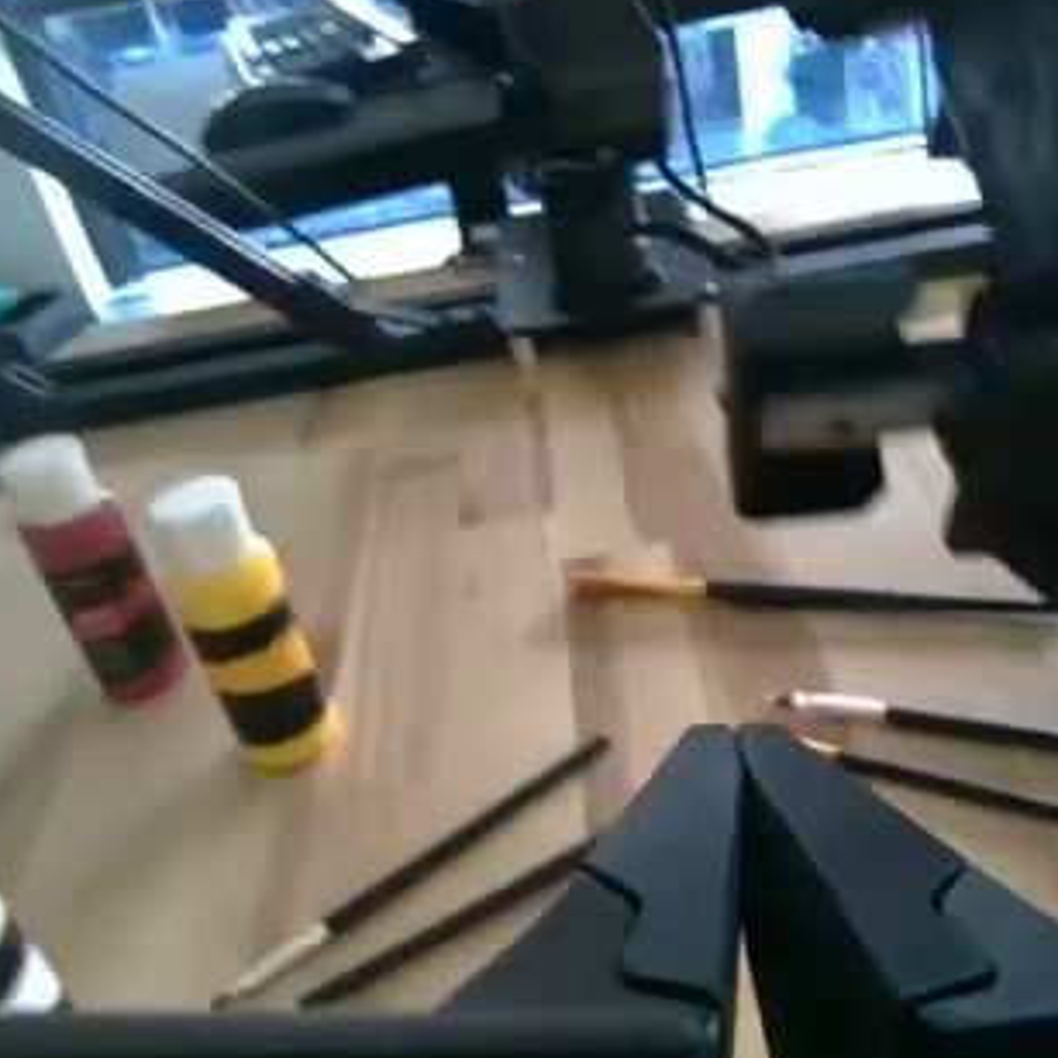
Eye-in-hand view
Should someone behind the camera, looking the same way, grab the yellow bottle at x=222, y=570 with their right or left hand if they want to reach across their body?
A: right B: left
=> A
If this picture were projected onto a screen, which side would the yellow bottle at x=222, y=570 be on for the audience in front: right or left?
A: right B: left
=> B
